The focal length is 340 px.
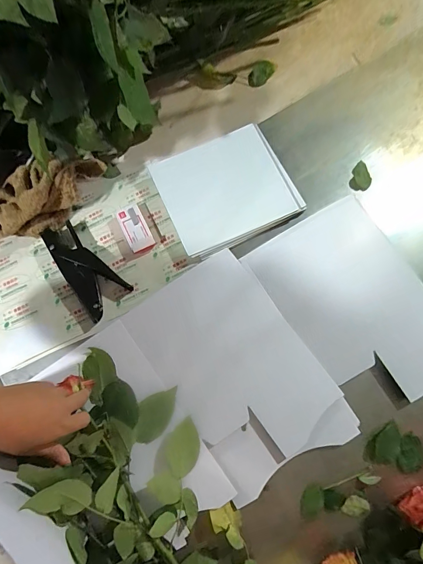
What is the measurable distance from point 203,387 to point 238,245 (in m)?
0.216

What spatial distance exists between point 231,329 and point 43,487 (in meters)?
0.296

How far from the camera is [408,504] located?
38.4cm

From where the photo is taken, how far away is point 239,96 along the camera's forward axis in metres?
0.648

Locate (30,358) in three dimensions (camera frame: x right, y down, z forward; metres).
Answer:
(-0.263, 0.113, 0.460)

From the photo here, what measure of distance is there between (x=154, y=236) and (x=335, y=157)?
30.9 cm

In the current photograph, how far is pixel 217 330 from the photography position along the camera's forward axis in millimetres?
484

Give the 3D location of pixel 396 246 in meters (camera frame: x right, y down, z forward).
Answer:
(0.266, -0.043, 0.549)

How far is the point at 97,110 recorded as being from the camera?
0.479 m

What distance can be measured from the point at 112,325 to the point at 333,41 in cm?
61.2

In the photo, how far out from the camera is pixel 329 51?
2.198 feet

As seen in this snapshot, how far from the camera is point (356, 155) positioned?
1.937ft

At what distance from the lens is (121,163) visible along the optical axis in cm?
59.5

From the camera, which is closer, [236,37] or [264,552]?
[264,552]

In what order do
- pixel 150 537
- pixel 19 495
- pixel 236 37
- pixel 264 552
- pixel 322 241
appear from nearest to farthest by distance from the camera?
pixel 19 495 < pixel 150 537 < pixel 264 552 < pixel 322 241 < pixel 236 37

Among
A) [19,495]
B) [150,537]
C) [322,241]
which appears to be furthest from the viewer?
[322,241]

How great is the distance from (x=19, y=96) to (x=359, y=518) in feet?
2.245

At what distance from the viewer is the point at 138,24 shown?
1.542ft

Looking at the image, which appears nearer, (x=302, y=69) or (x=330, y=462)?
(x=330, y=462)

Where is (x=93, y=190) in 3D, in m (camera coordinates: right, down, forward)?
(-0.195, -0.141, 0.566)

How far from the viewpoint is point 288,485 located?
43.1 centimetres

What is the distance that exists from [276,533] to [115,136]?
622 mm
